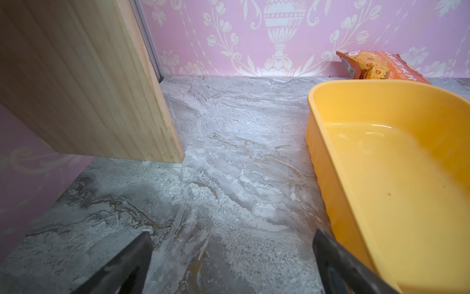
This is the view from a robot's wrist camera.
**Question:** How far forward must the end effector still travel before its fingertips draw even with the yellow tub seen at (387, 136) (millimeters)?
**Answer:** about 146 millimeters

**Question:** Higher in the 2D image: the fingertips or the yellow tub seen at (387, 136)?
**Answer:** the yellow tub seen at (387, 136)

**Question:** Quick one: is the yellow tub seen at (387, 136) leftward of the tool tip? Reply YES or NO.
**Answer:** NO

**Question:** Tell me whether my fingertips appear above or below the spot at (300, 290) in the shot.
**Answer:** above

